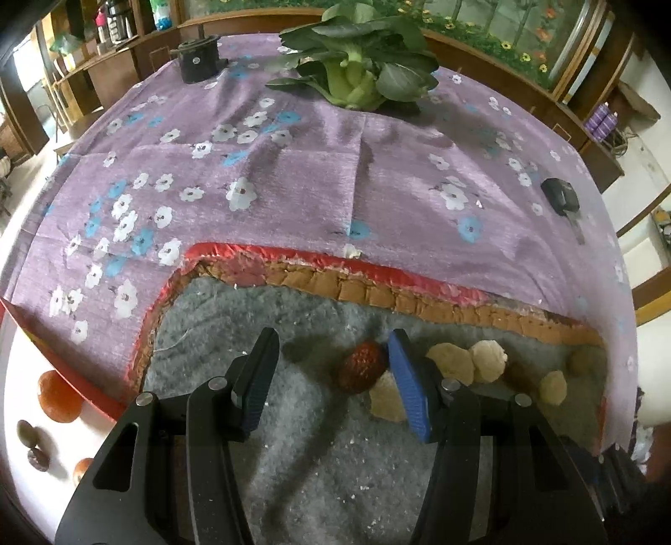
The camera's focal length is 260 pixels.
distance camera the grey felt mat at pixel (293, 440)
Along the camera's viewing axis, the grey felt mat at pixel (293, 440) is 4.2 inches out.
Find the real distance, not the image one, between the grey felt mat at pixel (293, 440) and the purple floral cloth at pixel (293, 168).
A string stretched from the grey felt mat at pixel (293, 440) to the purple floral cloth at pixel (293, 168) would measure 7.1 inches.
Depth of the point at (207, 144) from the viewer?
The camera is separated from the point at (207, 144) by 7.5 inches.
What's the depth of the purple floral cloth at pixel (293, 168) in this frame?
The purple floral cloth at pixel (293, 168) lies at roughly 7.3 inches from the camera.
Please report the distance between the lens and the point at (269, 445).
Seen from the camera, the point at (269, 445) lies at a depth of 4.2 inches.
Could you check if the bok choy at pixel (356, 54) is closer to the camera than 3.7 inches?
No
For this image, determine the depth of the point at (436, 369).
The distance between the camera and the point at (436, 369) comes out to 3.4 inches.
